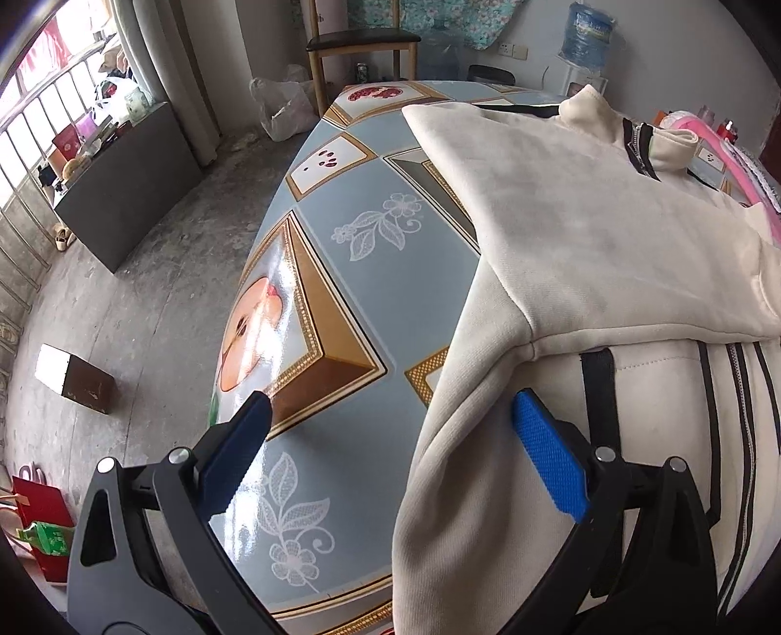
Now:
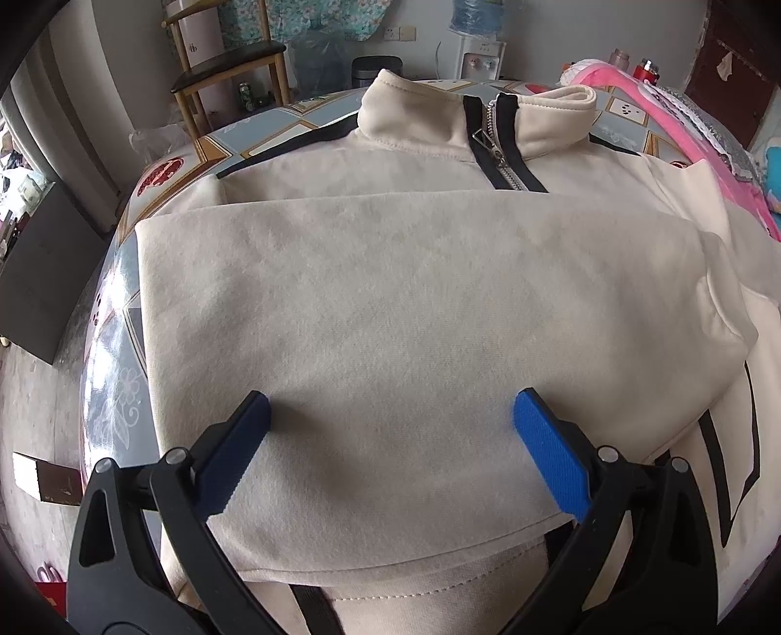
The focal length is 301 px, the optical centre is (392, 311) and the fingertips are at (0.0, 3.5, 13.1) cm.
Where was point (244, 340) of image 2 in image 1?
[537, 194]
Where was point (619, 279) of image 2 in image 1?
[708, 248]
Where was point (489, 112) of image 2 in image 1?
[635, 132]
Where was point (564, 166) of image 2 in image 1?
[673, 182]
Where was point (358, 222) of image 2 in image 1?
[583, 165]
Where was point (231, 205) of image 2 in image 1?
[502, 124]
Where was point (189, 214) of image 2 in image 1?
[470, 116]
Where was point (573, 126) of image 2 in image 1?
[682, 156]
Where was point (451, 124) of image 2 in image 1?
[615, 132]
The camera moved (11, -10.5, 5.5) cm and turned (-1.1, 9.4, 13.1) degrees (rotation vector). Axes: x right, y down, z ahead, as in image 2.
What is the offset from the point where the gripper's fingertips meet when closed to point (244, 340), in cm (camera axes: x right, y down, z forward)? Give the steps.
Same point in image 1: (537, 194)
Lens distortion: too large to triangulate
Depth by eye ~ 12.1 cm
Right of the camera ~ -6.5 cm
Down from the camera ~ 1.3 cm
From the fingertips = (right, down, depth) - fingertips = (-6.5, 1.3, 12.1) - (0.0, 3.5, 13.1) = (-6.5, -2.2, -1.0) cm
Between the fingers? no
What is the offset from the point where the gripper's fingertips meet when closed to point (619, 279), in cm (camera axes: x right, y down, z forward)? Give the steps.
Same point in image 1: (708, 248)
Lens distortion: too large to triangulate
Depth by eye ~ 14.3 cm
Right of the camera ~ 13.7 cm
Down from the camera ~ -1.9 cm
From the fingertips = (right, down, depth) - fingertips = (13.7, -1.9, 14.3) - (0.0, 3.5, 13.1) = (13.7, -5.4, 1.2) cm
Between the fingers? no
